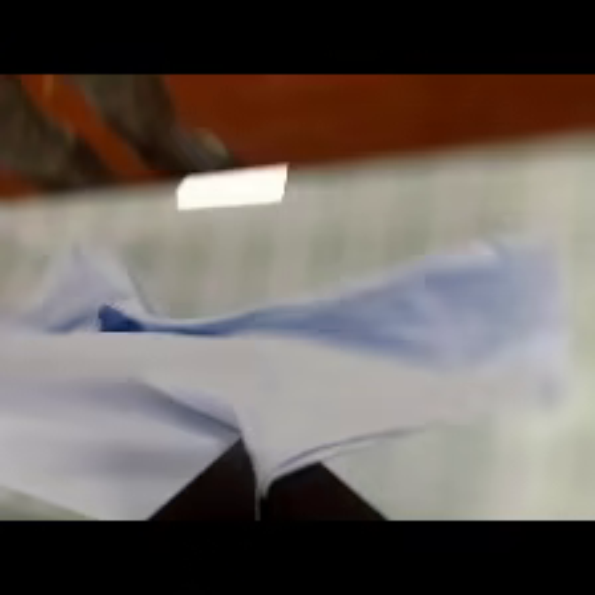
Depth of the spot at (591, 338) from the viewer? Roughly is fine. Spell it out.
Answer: forty-six centimetres
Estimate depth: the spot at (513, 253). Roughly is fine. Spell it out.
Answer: fifty centimetres
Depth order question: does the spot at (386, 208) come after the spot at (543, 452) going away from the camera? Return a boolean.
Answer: true
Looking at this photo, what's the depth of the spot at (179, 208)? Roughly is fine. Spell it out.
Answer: sixty-eight centimetres
